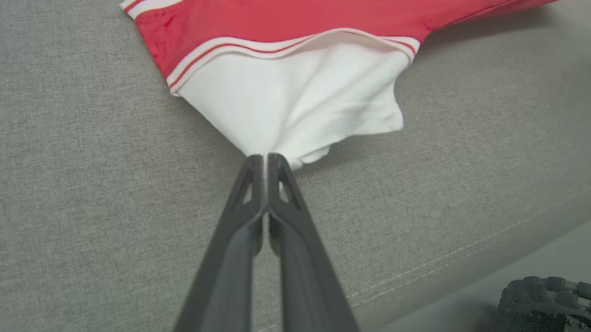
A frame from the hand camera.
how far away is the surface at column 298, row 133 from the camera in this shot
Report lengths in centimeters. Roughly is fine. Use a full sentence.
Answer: From the viewpoint of this photo, the surface at column 298, row 133 is 15cm away.
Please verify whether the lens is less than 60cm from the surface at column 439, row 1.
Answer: yes
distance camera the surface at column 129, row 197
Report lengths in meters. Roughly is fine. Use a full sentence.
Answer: Relative to the camera, the surface at column 129, row 197 sits at a depth of 0.16m.
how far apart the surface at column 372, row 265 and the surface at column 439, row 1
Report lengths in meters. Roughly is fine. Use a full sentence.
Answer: The direct distance between the surface at column 372, row 265 and the surface at column 439, row 1 works out to 0.24m.
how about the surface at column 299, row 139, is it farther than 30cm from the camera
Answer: no
